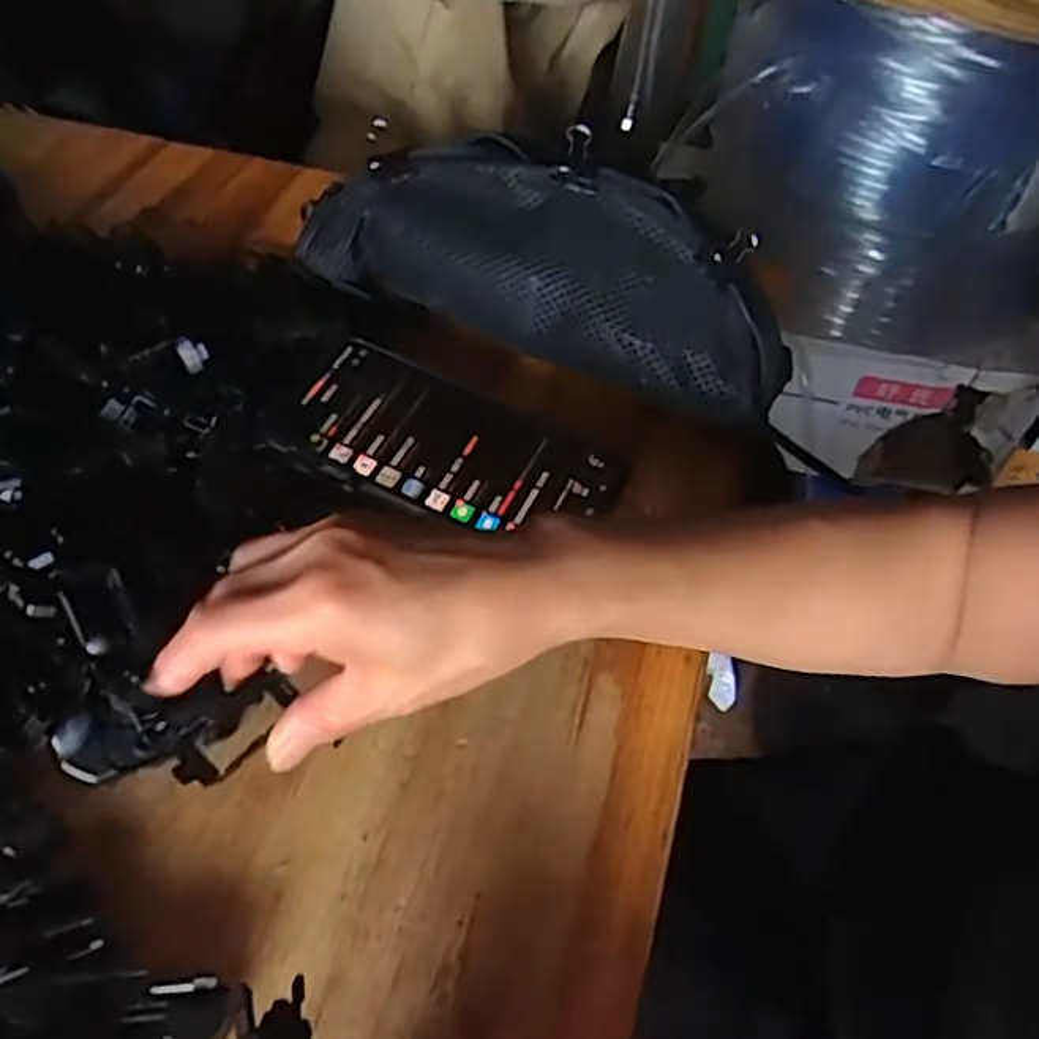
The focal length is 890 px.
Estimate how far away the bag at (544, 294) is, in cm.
46.7
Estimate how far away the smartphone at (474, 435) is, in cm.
43.0
